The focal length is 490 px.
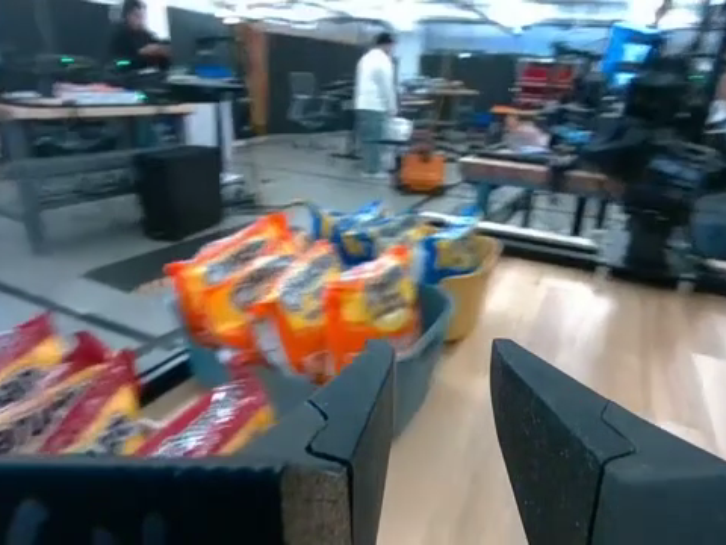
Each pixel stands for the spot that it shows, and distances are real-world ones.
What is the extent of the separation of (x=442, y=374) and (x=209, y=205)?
3558 mm

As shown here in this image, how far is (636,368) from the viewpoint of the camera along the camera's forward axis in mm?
450

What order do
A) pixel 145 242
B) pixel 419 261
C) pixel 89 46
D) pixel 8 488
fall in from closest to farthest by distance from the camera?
1. pixel 8 488
2. pixel 419 261
3. pixel 145 242
4. pixel 89 46

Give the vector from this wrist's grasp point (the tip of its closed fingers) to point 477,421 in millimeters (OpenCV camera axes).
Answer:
(70, 96, 266)

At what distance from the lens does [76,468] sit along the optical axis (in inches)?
1.47

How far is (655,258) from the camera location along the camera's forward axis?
25.93 inches

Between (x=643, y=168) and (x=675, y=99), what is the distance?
7.9 cm

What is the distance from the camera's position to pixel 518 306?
580 mm

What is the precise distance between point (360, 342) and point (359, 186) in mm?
4953

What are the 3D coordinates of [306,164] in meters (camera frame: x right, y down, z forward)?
(-0.662, -1.288, 5.940)

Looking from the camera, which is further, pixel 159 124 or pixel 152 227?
pixel 159 124

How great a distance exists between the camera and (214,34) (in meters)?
4.648

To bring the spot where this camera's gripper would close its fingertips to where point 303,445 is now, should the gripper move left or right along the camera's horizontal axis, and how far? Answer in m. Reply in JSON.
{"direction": "left", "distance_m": 0.027}

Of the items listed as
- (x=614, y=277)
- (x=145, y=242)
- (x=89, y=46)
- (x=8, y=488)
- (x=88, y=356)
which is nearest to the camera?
(x=8, y=488)

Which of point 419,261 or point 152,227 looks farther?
point 152,227

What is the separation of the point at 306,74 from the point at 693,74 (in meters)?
5.640

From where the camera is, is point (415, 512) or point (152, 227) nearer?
point (415, 512)

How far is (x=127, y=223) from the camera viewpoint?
3834 mm

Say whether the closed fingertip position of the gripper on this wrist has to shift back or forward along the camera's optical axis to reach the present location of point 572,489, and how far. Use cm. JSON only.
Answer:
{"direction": "back", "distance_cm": 4.3}

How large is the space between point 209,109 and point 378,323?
4.459m

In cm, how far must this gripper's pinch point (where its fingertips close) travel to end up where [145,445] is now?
13.4

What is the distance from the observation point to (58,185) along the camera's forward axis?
3578 millimetres

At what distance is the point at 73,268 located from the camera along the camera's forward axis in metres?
2.951

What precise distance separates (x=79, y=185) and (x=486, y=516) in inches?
161.59

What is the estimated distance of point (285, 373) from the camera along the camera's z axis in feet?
1.135

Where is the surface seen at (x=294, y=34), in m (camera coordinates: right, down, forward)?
(-0.760, -2.673, 5.585)

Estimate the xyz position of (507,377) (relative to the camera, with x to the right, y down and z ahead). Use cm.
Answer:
(2.7, 1.9, 8.8)
